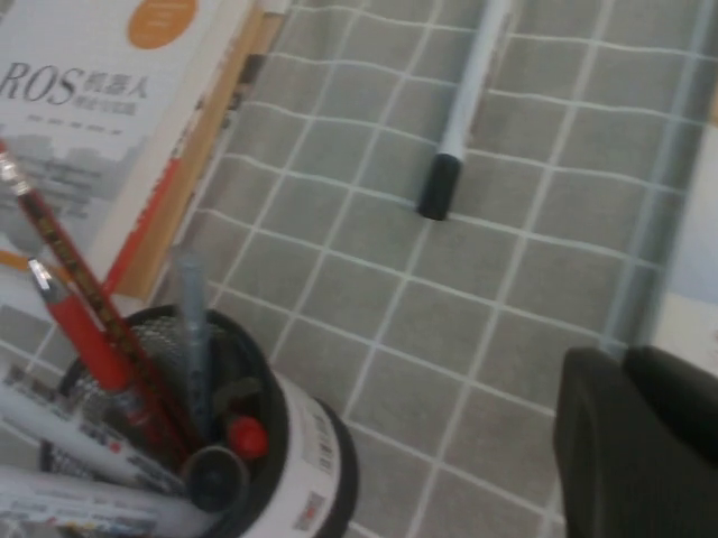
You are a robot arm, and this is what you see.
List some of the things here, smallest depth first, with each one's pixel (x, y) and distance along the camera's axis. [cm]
1. white marker: [25, 495], 20.5 cm
2. gray pen: [187, 269], 21.5 cm
3. white marker: [27, 402], 22.3 cm
4. red pen: [247, 437], 23.0 cm
5. red pen: [111, 370], 24.4 cm
6. black mesh pen holder: [155, 327], 25.6 cm
7. red pencil: [171, 424], 26.2 cm
8. book: [684, 322], 26.7 cm
9. white marker: [434, 202], 33.6 cm
10. book: [143, 284], 37.4 cm
11. book: [140, 270], 37.7 cm
12. book: [98, 100], 40.2 cm

